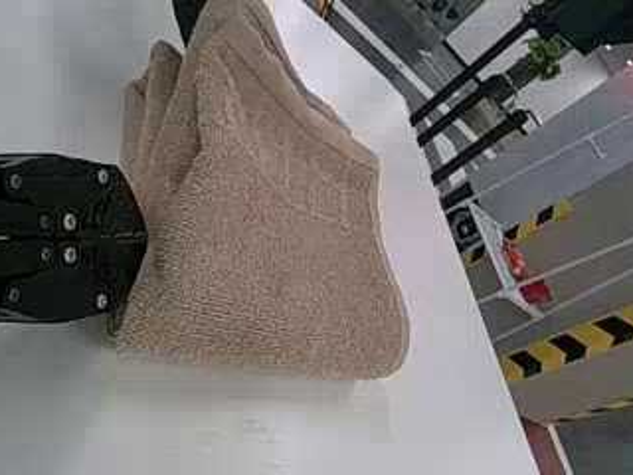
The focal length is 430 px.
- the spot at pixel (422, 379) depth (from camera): 343 millimeters
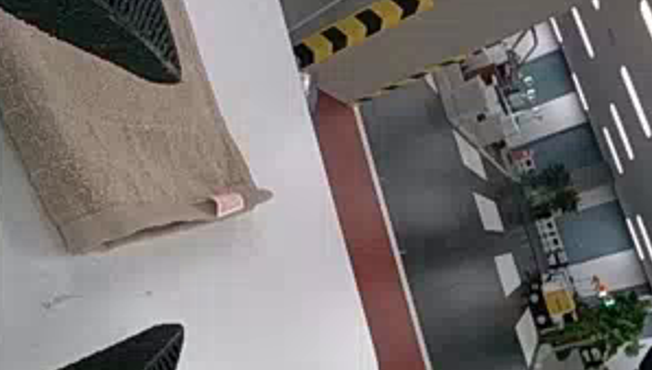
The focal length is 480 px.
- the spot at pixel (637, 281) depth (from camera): 12773 millimeters
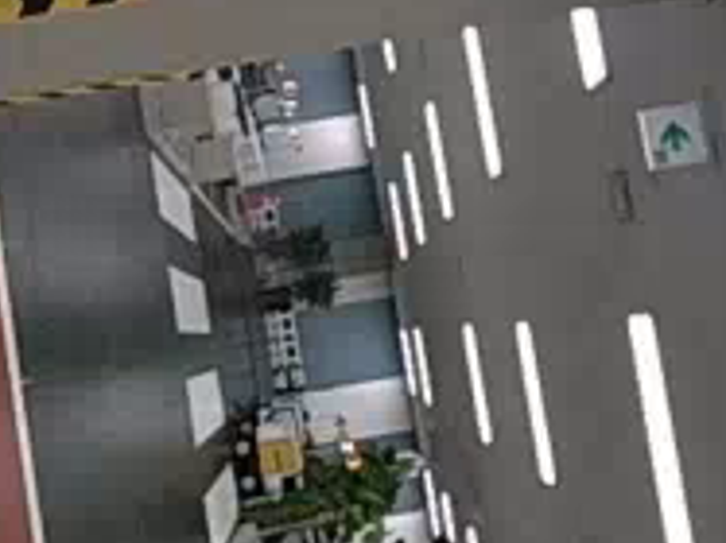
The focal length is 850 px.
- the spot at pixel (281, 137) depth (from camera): 11255 millimeters
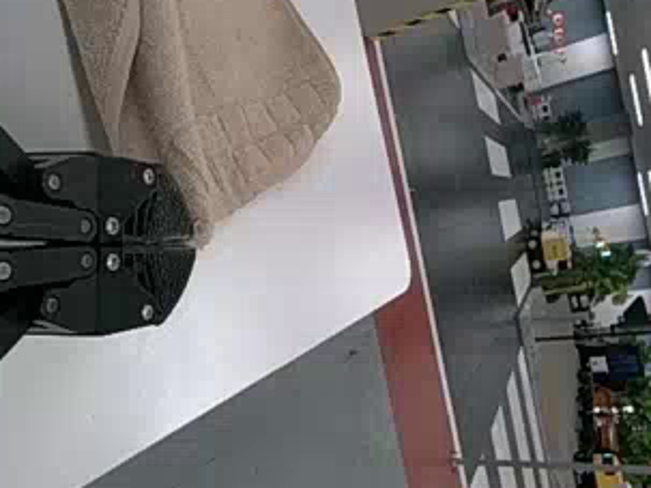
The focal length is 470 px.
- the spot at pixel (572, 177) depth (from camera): 11656 millimeters
